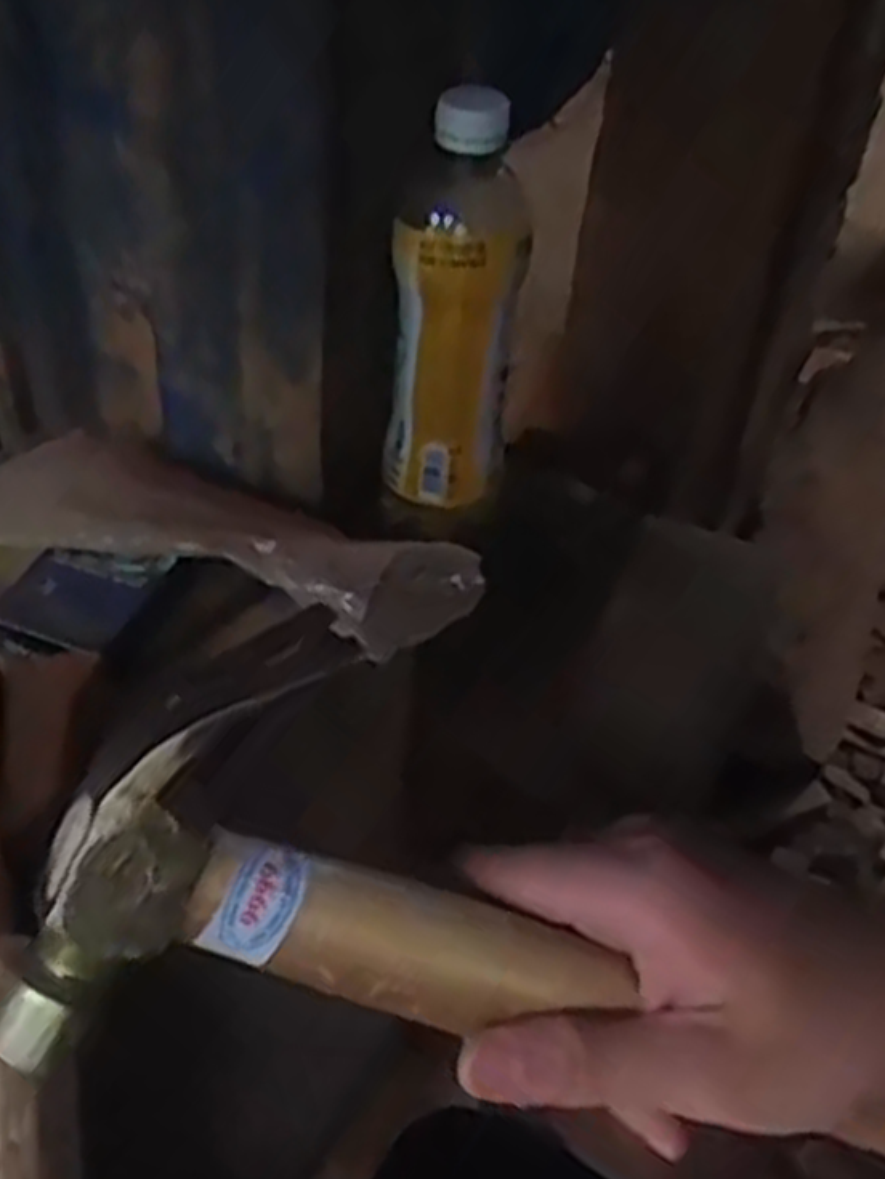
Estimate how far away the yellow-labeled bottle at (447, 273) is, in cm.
57.4
